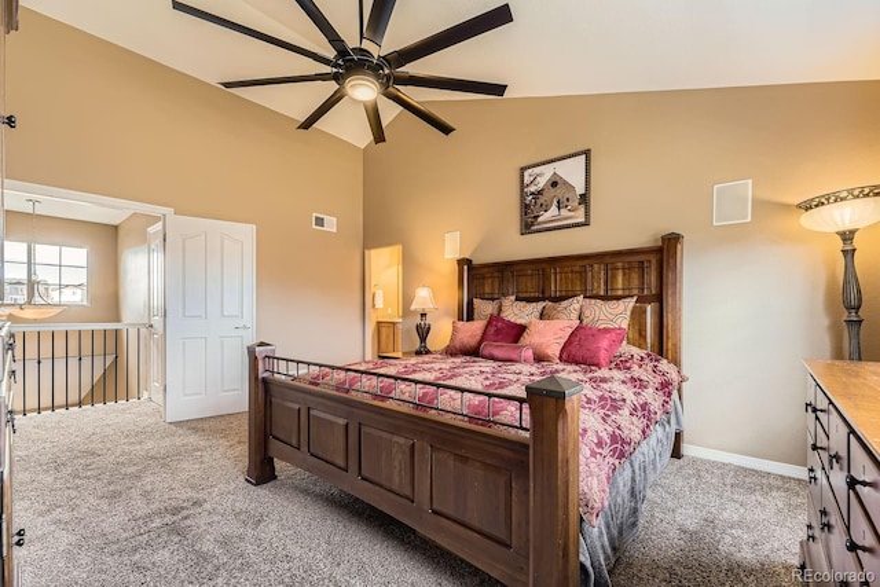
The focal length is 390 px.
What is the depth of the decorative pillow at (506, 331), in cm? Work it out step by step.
Edge pixels: (484, 329), (525, 329)
Physical size ~ 35.6 cm
Size in the image = 525 - 484 = 41 px
Depth = focal length * physical size / size in the image = 390 * 35.6 / 41 = 338.6 cm
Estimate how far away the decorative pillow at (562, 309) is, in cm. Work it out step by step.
Edge pixels: (543, 308), (581, 309)
Physical size ~ 32.4 cm
Size in the image = sqrt((581 - 543)**2 + (309 - 308)**2) = 38 px
Depth = focal length * physical size / size in the image = 390 * 32.4 / 38 = 332.5 cm
